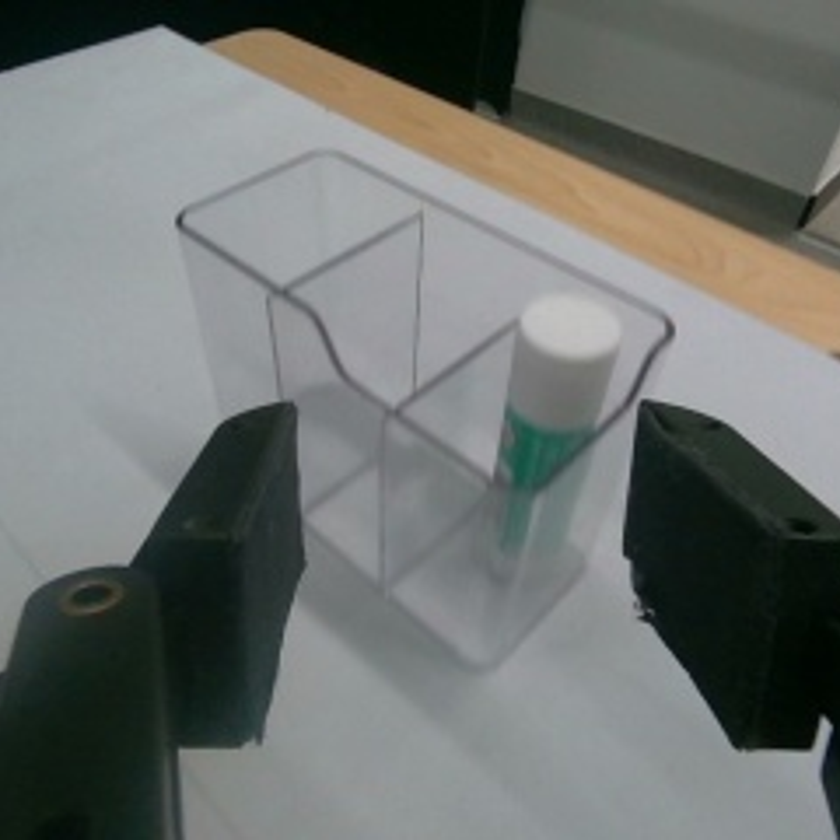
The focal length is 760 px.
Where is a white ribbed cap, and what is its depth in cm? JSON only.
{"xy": [565, 348], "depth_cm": 17.9}
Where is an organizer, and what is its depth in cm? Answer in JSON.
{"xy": [365, 288], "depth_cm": 22.0}
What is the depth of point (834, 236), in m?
1.59
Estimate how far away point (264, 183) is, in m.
0.23
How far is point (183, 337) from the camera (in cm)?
33.5
